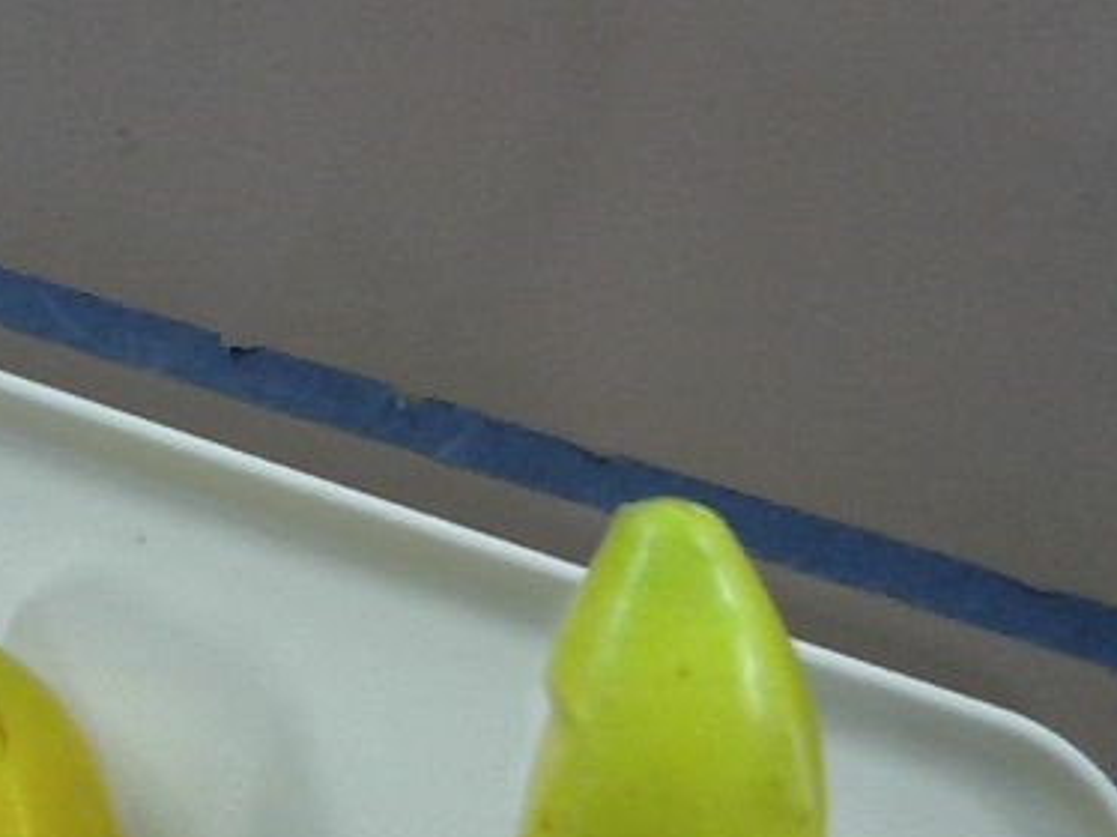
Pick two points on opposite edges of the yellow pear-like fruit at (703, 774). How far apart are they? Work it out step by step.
Actual size ≈ 2.8 cm
Opposite edges: (533, 774), (819, 774)
Size in the image = 819 - 533 = 286 px
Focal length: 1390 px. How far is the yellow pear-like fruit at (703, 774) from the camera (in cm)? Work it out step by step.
Depth = focal length * actual size / size in the image = 1390 * 2.8 / 286 = 13.6 cm
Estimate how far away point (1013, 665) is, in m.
0.227
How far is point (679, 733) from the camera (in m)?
0.131
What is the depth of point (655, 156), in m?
0.247
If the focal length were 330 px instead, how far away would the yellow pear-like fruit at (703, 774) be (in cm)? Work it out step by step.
Depth = focal length * actual size / size in the image = 330 * 2.8 / 286 = 3.2 cm
